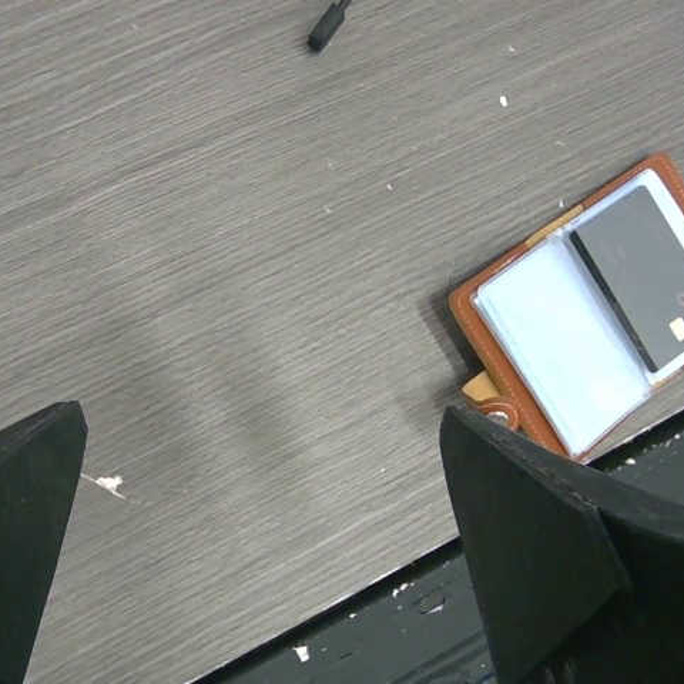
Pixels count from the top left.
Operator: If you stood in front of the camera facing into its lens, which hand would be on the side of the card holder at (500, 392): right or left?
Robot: left
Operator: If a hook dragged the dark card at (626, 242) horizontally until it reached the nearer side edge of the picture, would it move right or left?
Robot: right
